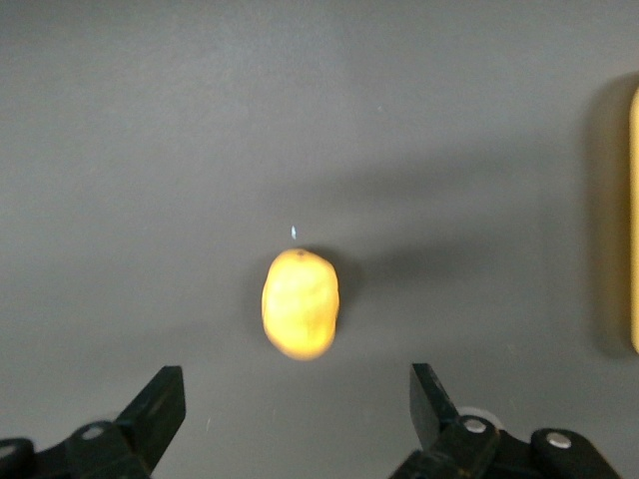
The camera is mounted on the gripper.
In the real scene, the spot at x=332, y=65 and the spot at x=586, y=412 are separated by 40.1 cm, point to point.
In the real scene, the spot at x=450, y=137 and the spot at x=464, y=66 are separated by 5.2 cm, point to point.
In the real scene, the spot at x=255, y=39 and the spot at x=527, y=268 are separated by 29.0 cm, point to point.
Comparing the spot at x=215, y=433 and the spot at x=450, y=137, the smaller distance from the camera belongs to the spot at x=450, y=137.
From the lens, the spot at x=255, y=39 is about 28.2 cm away.
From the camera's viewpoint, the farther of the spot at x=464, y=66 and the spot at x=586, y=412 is the spot at x=586, y=412.
